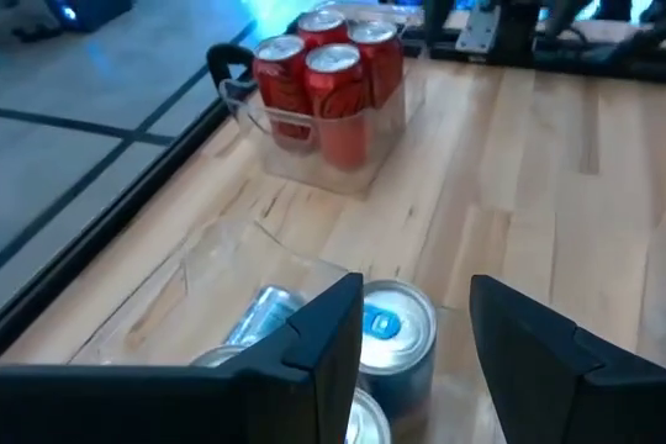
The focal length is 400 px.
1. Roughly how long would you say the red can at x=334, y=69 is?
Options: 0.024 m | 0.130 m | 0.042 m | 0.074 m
0.130 m
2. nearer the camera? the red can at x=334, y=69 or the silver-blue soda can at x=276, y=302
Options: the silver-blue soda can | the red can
the silver-blue soda can
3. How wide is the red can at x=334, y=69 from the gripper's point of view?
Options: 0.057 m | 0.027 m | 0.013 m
0.057 m
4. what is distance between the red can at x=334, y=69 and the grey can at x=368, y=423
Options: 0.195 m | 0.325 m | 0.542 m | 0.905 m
0.325 m
